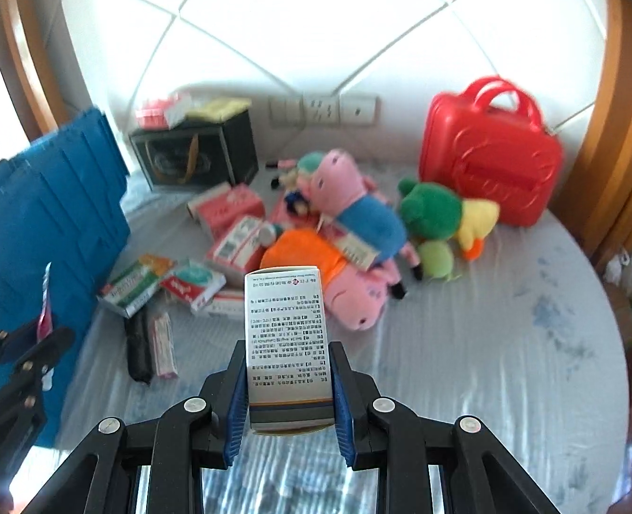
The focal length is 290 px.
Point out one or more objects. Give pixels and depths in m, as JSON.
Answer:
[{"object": "white medicine box", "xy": [286, 334], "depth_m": 0.103}, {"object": "yellow duck", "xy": [477, 221], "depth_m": 0.459}, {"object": "dark gift bag", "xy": [196, 152], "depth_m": 0.561}, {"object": "pink pig plush", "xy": [352, 206], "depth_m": 0.428}, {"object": "green frog plush", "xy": [430, 209], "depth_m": 0.456}, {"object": "silvery table", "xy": [461, 353], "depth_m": 0.381}]

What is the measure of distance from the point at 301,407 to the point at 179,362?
1.200 ft

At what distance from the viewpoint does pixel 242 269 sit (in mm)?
432

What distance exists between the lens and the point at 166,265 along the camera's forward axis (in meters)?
0.479

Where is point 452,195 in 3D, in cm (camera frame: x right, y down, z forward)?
(24.5, -11.2, 47.2)

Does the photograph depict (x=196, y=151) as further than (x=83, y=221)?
Yes

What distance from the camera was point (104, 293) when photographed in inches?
15.74

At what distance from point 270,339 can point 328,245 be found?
1.068 feet

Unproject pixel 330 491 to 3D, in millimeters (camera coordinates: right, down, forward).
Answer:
(25, 279, 266)

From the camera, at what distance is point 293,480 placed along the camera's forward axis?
276 millimetres

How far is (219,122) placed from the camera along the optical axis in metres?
0.516

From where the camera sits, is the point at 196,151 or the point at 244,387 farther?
the point at 196,151

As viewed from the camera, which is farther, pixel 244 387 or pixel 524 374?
pixel 524 374

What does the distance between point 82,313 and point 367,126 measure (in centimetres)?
72.7

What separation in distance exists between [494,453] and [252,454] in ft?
1.113

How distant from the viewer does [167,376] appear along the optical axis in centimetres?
36.4

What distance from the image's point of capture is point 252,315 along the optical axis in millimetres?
105

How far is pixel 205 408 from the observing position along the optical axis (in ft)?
0.235
